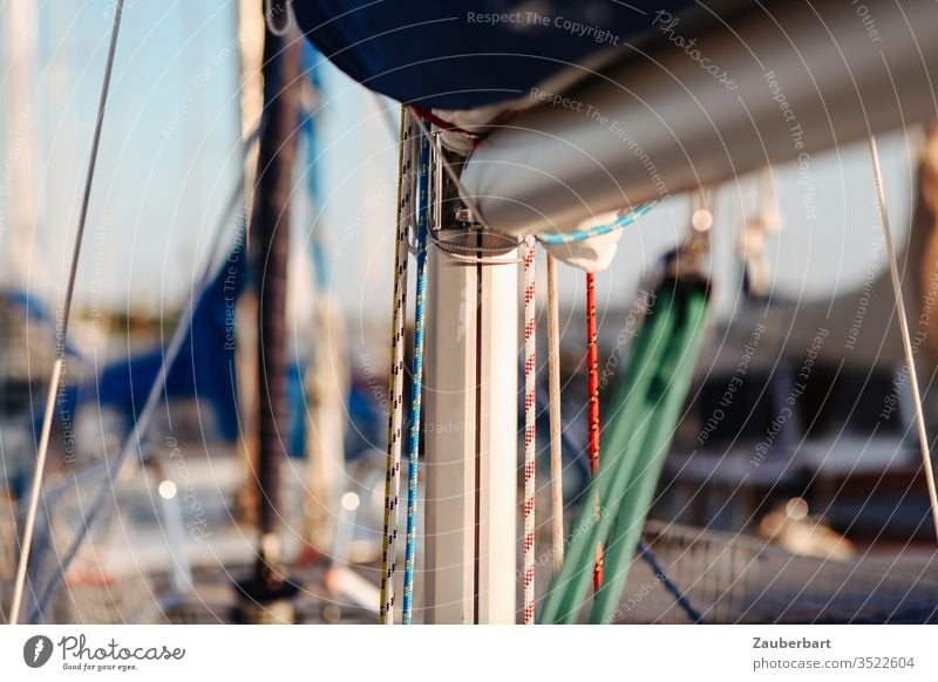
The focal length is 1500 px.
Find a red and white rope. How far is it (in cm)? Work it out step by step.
Location: (528, 423)
Opposite edges: (528, 623), (531, 237)
Apparent size = √((531 − 528)² + (623 − 237)²) = 386 px
Real size ≈ 41.4 cm
Depth = focal length × real size ÷ apparent size = 1500 × 41.4 ÷ 386 = 160.9 cm
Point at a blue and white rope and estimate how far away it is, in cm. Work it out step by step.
Location: (416, 381)
Opposite edges: (409, 623), (423, 135)
Apparent size = √((423 − 409)² + (623 − 135)²) = 488 px
Real size ≈ 52.3 cm
Depth = focal length × real size ÷ apparent size = 1500 × 52.3 ÷ 488 = 160.8 cm
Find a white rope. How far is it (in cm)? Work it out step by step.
Location: (555, 414)
Opposite edges: (552, 257), (557, 571)
Apparent size = √((557 − 552)² + (571 − 257)²) = 314 px
Real size ≈ 36.0 cm
Depth = focal length × real size ÷ apparent size = 1500 × 36.0 ÷ 314 = 172.0 cm
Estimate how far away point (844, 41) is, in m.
1.182
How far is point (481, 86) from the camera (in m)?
1.470
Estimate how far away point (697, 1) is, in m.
1.264
